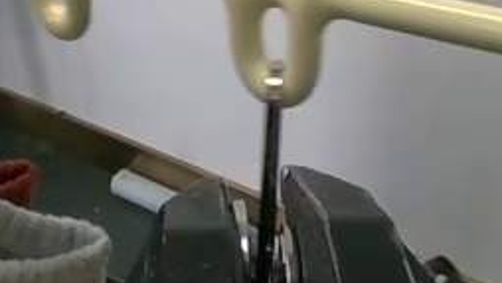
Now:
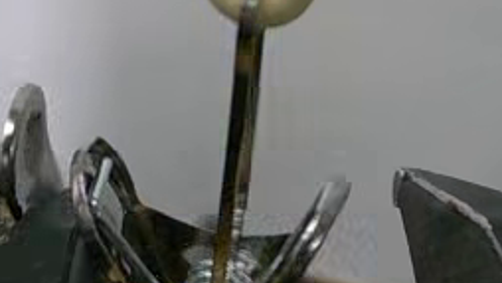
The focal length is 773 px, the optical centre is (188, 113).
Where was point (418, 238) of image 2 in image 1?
on the gripper
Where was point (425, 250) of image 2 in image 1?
on the gripper
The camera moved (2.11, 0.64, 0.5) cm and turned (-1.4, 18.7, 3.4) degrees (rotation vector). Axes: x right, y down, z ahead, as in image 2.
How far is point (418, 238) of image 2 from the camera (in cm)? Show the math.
In image 1: it moves with the camera, so can't triangulate
Depth by eye ~ 10.1 cm
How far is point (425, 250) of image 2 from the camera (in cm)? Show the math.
In image 1: it moves with the camera, so can't triangulate
Depth by eye ~ 9.7 cm
